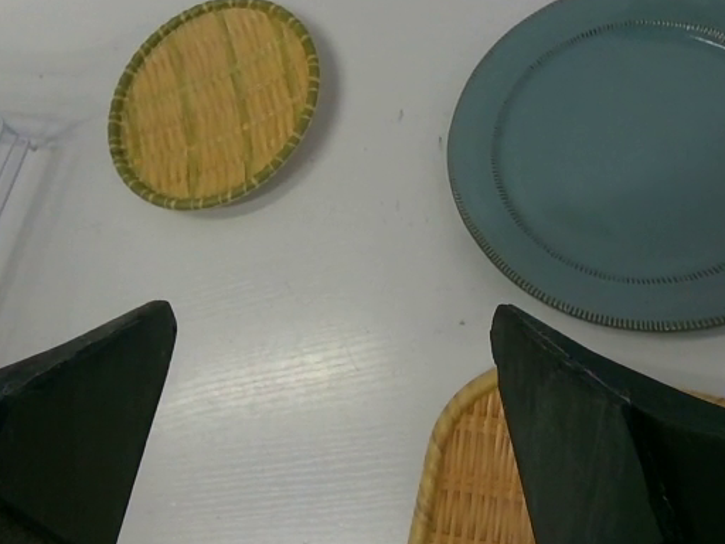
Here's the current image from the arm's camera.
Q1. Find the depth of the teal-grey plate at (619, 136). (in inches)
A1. 13.1 inches

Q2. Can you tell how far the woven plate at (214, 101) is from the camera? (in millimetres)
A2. 428 millimetres

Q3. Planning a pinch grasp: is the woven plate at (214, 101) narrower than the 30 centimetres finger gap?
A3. yes

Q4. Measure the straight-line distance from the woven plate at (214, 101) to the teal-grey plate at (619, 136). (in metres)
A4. 0.287 metres

